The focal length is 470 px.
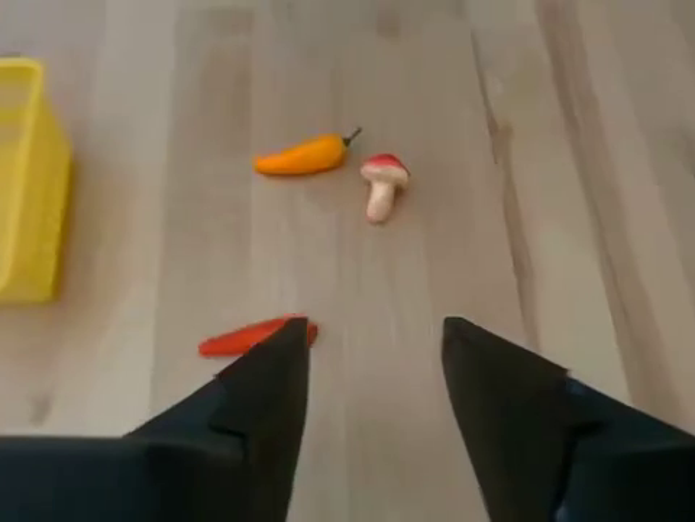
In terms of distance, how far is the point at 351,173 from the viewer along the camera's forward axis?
267 millimetres

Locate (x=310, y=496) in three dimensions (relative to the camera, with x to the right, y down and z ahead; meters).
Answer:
(-0.017, 0.106, 0.210)

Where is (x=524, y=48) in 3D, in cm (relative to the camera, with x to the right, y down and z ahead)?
(11.4, -13.6, 30.4)

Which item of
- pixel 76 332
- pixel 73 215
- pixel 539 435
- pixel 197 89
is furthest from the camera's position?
pixel 197 89

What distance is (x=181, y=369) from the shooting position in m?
0.225

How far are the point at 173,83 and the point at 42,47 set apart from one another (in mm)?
87

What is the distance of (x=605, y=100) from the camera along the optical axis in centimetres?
29.4

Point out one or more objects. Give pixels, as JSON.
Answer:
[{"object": "red pepper", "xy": [252, 337]}]

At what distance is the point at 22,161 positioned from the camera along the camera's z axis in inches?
7.53

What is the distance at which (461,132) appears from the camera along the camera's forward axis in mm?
280

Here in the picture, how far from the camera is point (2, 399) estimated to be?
0.215 m

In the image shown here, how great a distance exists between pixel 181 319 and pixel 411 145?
0.160 metres

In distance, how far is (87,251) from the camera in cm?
24.2

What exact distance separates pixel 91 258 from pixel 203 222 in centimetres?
6.0

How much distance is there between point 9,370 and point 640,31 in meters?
0.423

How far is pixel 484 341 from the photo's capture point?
92mm

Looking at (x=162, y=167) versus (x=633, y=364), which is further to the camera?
(x=162, y=167)

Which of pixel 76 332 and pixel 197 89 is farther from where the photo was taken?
pixel 197 89
